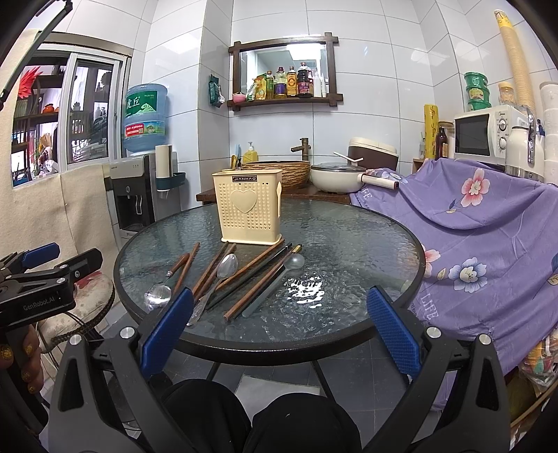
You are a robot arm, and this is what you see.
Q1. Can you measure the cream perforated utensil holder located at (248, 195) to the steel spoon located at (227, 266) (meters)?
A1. 0.160

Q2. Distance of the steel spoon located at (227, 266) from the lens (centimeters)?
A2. 34.1

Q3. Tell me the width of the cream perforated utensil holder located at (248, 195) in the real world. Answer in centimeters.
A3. 13.7

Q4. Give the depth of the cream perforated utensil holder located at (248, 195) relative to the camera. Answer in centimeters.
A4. 43.3

